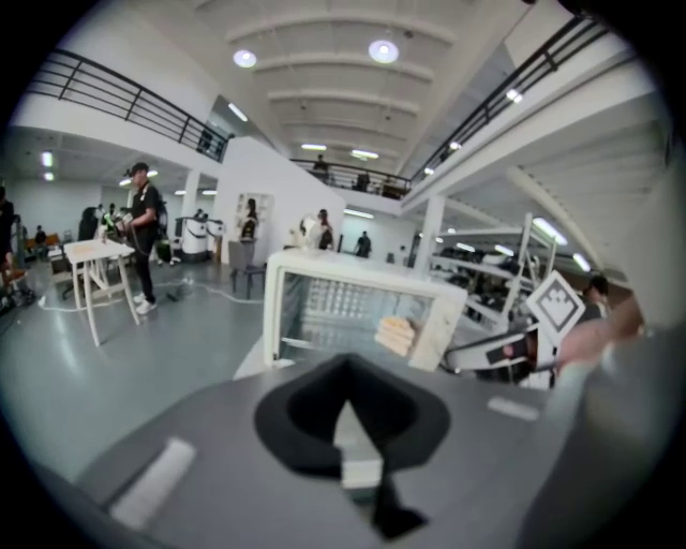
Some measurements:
The nearer to the camera, of pixel (x=401, y=297) and pixel (x=478, y=207), is pixel (x=401, y=297).
The estimated depth of the oven @ (x=354, y=312) from the camera is 2 feet.
Ranking pixel (x=416, y=329) and pixel (x=259, y=230) by depth, the farther comes out as pixel (x=259, y=230).
From the lens, pixel (x=355, y=239) is about 20 feet away.
